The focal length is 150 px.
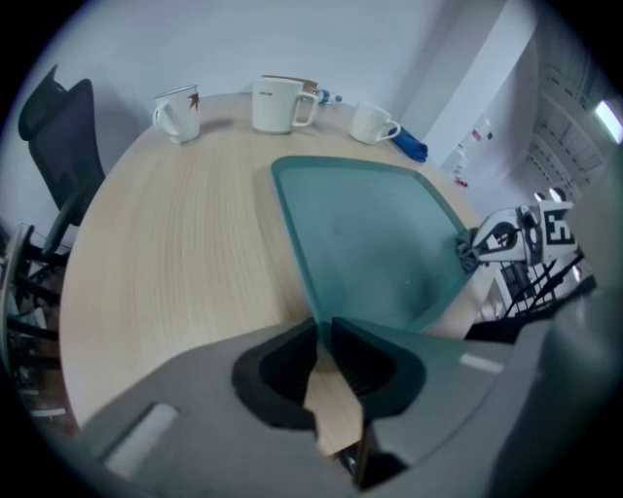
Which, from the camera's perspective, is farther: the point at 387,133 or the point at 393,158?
the point at 387,133

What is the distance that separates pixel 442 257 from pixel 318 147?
282 millimetres

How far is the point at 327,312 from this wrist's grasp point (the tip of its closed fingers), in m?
0.02

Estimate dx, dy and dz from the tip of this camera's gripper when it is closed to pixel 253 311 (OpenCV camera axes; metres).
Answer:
(-0.052, -0.006, -0.010)

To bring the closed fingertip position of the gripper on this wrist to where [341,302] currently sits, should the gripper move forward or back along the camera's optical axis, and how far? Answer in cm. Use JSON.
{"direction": "forward", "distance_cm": 2.1}

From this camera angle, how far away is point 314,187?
184mm

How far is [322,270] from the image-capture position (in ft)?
0.46

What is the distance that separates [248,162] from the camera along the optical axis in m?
0.18

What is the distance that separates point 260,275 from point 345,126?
0.47 m

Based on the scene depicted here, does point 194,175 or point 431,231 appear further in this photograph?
point 431,231

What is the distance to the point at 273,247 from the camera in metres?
0.13

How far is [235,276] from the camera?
10.9cm

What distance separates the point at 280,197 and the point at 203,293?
122 millimetres

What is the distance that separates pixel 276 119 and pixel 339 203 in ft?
0.67

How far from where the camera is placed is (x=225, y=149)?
0.615ft

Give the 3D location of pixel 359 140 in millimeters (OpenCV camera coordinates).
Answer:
(115, -266, 305)

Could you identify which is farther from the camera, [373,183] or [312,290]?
[373,183]

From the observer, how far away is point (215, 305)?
9.5cm

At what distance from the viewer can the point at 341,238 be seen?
154 millimetres

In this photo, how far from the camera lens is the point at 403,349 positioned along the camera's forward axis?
5.3cm

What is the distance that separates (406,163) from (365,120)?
6.34 inches

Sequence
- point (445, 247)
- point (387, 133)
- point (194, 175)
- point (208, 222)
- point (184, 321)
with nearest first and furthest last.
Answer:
1. point (184, 321)
2. point (208, 222)
3. point (194, 175)
4. point (445, 247)
5. point (387, 133)

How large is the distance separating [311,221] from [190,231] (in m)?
0.12

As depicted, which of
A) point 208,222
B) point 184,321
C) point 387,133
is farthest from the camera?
point 387,133

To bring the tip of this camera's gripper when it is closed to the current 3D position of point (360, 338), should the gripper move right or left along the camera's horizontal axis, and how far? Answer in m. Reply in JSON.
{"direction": "right", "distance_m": 0.020}

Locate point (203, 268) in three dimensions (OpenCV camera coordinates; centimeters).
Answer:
(-9.0, 1.7, 10.5)

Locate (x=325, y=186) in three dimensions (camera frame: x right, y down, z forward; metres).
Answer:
(0.017, -0.084, 0.189)
